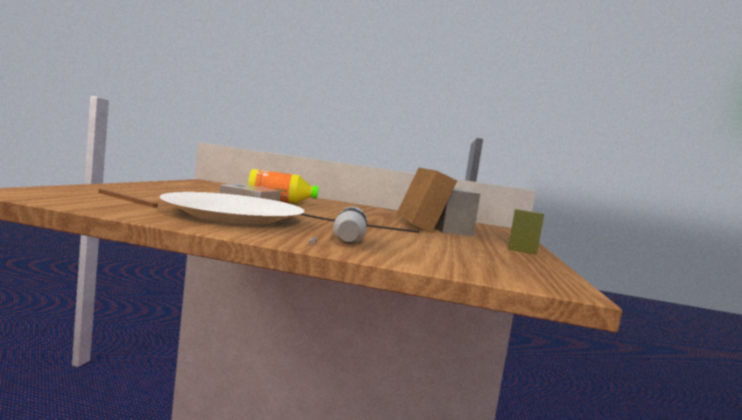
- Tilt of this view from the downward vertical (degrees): 84 degrees
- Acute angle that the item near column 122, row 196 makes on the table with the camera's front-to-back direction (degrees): 61 degrees
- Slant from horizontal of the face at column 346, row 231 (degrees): 90 degrees
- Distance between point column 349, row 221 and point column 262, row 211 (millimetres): 265 millimeters
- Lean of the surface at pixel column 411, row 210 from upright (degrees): 17 degrees
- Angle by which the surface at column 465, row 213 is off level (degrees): 90 degrees
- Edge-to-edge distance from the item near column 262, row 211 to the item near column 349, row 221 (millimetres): 65 millimeters
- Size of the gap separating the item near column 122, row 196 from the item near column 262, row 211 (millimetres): 18 millimeters
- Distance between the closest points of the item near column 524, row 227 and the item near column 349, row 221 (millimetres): 278 millimeters
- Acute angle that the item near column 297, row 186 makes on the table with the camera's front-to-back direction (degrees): 86 degrees
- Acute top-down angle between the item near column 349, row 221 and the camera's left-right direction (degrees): 89 degrees
